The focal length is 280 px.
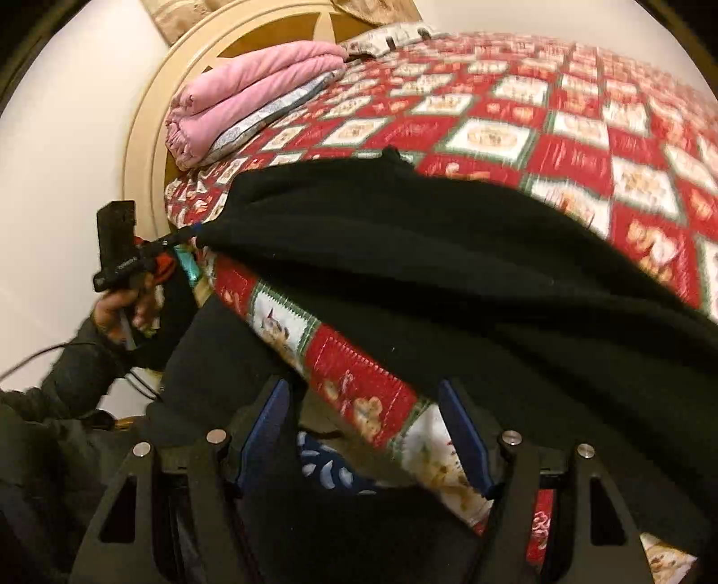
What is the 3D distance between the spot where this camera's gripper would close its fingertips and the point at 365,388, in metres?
0.05

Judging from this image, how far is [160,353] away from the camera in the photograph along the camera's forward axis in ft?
2.00

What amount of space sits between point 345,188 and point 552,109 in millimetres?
309

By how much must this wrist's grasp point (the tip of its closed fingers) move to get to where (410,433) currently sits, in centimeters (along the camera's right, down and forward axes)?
(2.8, 3.6, 1.9)

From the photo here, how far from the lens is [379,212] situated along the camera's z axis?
8.20 inches

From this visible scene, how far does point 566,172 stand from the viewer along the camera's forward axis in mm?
169

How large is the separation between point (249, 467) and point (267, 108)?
29.90 inches

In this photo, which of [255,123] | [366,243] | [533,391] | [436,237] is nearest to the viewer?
[533,391]

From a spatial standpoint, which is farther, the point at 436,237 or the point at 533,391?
the point at 436,237

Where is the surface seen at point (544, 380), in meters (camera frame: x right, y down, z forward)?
(0.093, 0.036, 0.115)

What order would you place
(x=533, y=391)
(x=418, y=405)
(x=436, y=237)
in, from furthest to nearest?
(x=436, y=237)
(x=418, y=405)
(x=533, y=391)

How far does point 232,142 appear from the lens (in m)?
0.50

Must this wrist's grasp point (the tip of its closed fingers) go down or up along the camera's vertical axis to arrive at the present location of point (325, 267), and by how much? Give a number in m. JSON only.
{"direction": "up", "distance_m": 0.068}

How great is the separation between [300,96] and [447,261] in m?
0.72

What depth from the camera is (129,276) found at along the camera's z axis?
0.27m

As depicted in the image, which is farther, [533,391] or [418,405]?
[418,405]

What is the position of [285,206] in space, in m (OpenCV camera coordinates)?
(-0.080, -0.107, 0.267)

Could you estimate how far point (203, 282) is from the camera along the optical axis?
70.1 centimetres

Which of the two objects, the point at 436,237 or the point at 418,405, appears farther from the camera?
the point at 436,237

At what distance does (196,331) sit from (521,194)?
36.8 cm

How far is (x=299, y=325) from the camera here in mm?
219

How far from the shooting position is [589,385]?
0.328 ft

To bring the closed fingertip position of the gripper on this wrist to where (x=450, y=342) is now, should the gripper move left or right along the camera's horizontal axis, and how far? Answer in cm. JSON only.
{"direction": "right", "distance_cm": 4.8}

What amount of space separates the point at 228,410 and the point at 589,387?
297 mm

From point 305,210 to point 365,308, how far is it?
4.93 inches

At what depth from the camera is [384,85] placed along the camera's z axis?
16.85 inches

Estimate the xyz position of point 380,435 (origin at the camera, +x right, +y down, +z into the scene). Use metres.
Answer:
(0.012, 0.083, 0.168)
